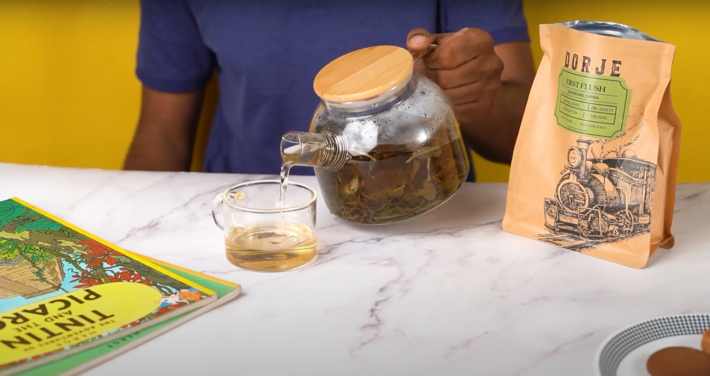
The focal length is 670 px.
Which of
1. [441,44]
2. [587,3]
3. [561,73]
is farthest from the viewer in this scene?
[587,3]

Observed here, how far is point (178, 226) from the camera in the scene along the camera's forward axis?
31.6 inches

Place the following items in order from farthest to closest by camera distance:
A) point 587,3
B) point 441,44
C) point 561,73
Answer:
point 587,3, point 441,44, point 561,73

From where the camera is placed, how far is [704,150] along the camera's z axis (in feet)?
3.80

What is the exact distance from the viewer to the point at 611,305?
2.03ft

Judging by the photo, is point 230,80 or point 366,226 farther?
point 230,80

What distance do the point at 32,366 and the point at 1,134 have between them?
0.98 m

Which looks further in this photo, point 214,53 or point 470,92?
point 214,53

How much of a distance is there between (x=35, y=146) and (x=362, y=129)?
2.99 ft

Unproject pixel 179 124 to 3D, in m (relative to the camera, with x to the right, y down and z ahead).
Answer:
(-0.35, -0.13, 1.32)

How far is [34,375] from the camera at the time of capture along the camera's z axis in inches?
19.6

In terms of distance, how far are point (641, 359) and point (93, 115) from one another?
1104 mm

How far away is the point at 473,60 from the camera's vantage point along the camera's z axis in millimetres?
878

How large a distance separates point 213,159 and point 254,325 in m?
0.80

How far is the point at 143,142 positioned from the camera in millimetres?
1303

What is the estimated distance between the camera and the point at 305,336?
0.57 m

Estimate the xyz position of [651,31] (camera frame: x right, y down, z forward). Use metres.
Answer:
(0.49, -0.26, 1.10)

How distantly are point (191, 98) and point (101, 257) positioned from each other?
2.18 feet

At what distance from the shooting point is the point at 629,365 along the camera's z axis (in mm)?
523

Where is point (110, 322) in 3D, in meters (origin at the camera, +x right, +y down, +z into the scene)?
(-0.21, 0.11, 0.56)

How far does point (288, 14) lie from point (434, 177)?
0.58 meters

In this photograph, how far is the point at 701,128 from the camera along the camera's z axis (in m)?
1.14

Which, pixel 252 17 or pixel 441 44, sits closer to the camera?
pixel 441 44
